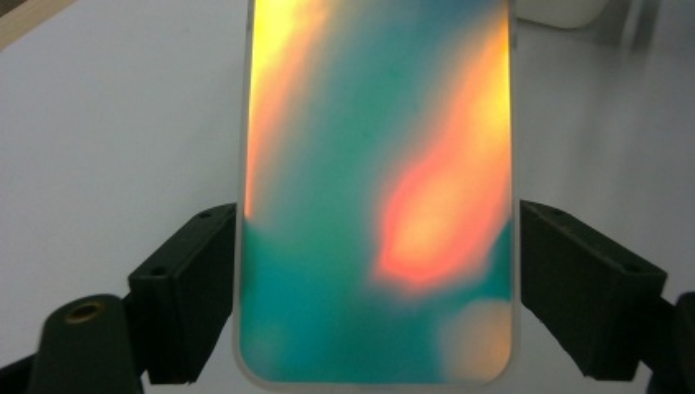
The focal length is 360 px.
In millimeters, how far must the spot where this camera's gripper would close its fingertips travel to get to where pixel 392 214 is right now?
30

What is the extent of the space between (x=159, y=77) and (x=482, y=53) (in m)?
0.241

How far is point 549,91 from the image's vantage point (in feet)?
0.729

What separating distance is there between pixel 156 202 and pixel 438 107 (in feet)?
0.567

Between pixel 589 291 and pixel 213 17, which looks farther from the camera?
pixel 213 17

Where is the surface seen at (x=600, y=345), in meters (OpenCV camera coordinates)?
(0.045, 0.026, 0.063)

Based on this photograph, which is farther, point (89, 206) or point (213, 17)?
point (213, 17)

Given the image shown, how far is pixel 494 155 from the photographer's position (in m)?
0.085

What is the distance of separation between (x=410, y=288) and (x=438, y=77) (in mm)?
51

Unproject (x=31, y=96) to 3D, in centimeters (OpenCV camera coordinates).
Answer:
(-22.4, -7.2, 25.0)

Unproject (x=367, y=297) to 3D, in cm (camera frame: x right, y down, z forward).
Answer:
(0.5, 2.3, 8.2)

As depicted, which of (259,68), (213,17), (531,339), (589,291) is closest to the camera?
(589,291)

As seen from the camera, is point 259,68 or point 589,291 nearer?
point 589,291

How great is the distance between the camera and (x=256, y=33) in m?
0.088

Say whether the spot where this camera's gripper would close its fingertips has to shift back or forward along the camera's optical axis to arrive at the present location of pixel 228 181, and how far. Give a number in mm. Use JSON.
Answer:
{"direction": "forward", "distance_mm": 89}

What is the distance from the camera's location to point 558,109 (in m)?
0.215

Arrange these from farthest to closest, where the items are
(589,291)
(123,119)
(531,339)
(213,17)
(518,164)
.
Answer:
(213,17), (123,119), (518,164), (531,339), (589,291)

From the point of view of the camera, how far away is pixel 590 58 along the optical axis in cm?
23.5

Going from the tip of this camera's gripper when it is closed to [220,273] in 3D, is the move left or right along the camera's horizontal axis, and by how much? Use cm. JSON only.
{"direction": "left", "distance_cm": 3.8}

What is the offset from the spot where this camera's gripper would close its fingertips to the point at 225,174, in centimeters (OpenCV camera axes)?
(-8.0, -2.1, 9.2)

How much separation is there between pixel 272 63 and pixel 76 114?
0.226 meters

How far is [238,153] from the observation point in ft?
0.699

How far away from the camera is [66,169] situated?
21.4 centimetres

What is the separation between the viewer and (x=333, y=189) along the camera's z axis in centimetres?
8.4

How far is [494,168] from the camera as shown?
85 mm

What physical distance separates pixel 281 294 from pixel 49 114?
25.7 centimetres

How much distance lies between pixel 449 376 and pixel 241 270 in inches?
2.14
